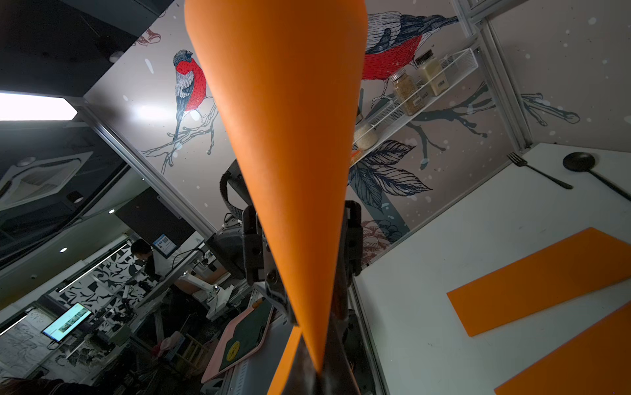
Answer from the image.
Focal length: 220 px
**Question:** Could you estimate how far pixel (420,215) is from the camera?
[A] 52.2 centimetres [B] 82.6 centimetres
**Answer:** B

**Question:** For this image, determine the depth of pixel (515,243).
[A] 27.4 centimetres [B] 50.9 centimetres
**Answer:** B

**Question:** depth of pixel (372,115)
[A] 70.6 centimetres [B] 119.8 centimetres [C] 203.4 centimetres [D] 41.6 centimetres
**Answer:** A

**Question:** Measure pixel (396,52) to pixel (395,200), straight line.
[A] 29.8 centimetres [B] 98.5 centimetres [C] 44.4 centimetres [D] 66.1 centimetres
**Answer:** C

